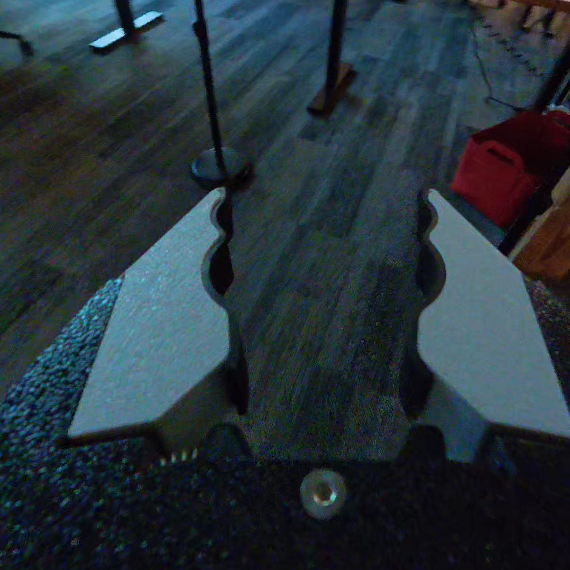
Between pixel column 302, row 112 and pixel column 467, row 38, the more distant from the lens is pixel column 467, row 38.
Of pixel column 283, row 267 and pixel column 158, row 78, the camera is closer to pixel column 283, row 267.
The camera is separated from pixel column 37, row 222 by 1.45m.
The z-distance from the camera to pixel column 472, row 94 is 2.00m.
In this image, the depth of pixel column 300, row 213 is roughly 1.49m.
